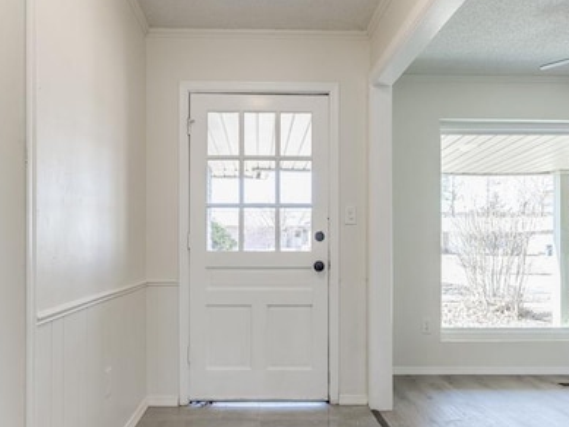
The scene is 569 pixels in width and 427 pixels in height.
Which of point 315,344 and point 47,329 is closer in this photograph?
point 47,329

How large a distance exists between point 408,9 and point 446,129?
5.68 ft

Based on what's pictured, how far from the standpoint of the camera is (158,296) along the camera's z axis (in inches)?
111

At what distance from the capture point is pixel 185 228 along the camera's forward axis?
9.34 ft

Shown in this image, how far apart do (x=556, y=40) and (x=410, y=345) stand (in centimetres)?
234

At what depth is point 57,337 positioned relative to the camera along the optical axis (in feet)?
4.87

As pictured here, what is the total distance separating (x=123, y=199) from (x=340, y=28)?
5.65 ft

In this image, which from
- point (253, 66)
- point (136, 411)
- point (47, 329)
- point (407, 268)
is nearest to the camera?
point (47, 329)

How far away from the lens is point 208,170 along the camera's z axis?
9.52ft

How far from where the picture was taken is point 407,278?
3609 millimetres

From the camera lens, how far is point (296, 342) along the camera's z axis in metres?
2.88

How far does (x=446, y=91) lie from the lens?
3.72 m

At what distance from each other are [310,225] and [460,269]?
1.54 m

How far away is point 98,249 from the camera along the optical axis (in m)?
1.96

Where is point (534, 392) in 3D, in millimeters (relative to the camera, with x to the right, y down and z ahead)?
(1719, 1246, 3167)

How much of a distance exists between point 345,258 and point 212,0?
5.64 feet

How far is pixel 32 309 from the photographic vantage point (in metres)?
1.31

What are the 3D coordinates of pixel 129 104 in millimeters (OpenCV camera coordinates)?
(-880, -611, 2518)

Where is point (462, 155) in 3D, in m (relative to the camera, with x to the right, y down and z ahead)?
(1.44, -0.46, 3.82)

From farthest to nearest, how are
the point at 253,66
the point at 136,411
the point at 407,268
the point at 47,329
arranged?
the point at 407,268
the point at 253,66
the point at 136,411
the point at 47,329

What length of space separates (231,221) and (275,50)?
1.13m

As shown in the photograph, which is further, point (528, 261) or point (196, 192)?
point (528, 261)

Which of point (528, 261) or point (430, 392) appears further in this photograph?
point (528, 261)
